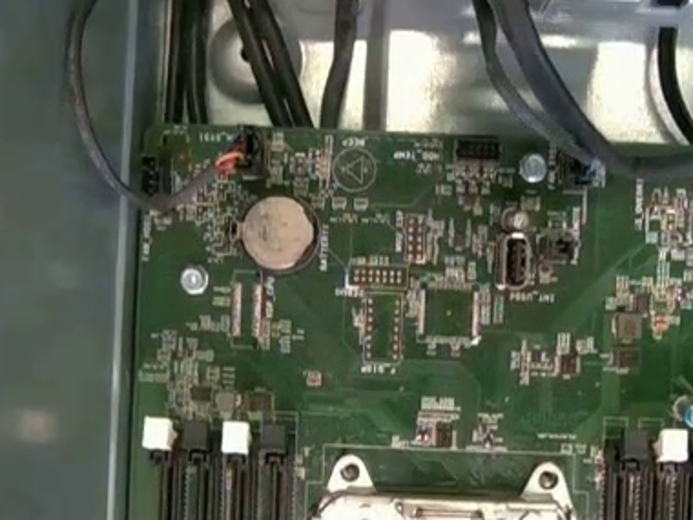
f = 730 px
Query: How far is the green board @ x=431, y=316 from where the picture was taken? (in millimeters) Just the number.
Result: 204
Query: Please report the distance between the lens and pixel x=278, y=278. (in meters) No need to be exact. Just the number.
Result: 0.21
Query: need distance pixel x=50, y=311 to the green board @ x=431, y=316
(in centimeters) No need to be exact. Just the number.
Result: 10
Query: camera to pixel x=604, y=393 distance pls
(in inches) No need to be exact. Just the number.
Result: 8
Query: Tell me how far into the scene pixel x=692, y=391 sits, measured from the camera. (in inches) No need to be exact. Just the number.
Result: 8
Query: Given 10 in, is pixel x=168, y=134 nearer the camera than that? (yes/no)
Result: yes
